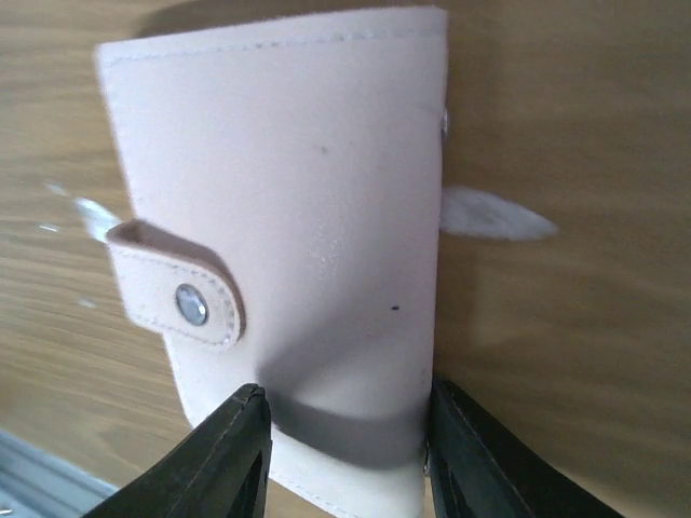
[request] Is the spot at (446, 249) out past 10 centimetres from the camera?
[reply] No.
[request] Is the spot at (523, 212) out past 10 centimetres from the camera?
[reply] No.
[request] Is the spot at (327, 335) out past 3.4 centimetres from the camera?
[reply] Yes.
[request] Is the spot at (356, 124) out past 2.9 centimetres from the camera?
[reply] Yes.
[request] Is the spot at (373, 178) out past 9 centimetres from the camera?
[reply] No.
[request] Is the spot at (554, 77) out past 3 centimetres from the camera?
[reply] Yes.
